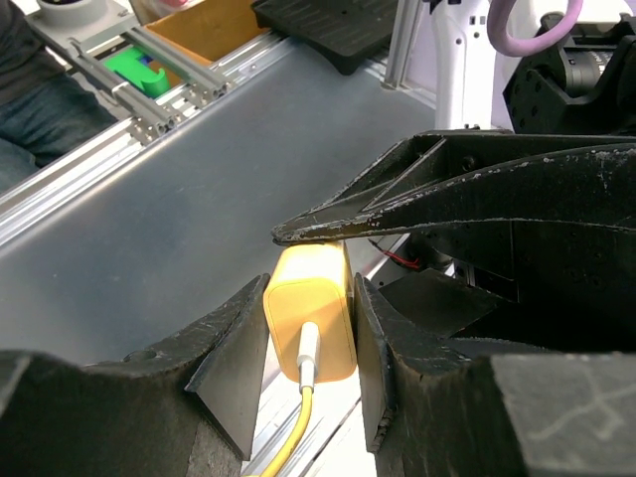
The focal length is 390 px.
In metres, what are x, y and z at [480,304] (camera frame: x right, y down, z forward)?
(0.065, 0.028, 0.163)

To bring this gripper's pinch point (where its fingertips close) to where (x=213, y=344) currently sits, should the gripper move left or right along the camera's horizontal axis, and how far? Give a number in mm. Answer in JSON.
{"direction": "left", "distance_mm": 19}

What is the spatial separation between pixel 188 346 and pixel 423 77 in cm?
73.2

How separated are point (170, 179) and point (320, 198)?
0.779ft

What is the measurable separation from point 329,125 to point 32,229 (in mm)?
482

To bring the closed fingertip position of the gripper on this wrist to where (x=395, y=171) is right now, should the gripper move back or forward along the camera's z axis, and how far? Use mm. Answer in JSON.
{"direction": "forward", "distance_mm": 25}

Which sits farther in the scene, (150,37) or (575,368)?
(150,37)

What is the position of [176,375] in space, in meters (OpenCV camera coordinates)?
(-0.024, 0.022, 0.061)

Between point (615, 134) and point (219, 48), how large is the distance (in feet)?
3.598

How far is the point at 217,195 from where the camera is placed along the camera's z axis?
1.950 feet

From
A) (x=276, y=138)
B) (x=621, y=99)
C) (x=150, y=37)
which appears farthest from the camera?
(x=150, y=37)

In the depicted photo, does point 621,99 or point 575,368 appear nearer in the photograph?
point 575,368

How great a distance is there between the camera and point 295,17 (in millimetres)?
798

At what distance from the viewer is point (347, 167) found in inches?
24.74

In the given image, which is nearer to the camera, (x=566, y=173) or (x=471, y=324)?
(x=566, y=173)

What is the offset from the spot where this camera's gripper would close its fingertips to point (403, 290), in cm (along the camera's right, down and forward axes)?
(4.3, 0.7, 3.7)

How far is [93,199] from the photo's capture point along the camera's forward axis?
58.6cm

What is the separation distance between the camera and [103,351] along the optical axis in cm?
47.0

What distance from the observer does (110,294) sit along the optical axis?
509mm

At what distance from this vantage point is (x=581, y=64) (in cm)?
20.9

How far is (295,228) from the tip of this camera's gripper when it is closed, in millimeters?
23

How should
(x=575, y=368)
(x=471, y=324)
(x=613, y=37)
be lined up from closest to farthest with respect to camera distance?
1. (x=575, y=368)
2. (x=471, y=324)
3. (x=613, y=37)

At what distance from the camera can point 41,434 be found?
0.115 ft

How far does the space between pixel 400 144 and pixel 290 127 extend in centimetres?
52.5

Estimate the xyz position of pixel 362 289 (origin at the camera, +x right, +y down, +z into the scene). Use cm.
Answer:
(1.1, 1.7, 12.3)

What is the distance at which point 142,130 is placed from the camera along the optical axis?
0.652 meters

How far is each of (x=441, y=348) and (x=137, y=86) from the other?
2.511 feet
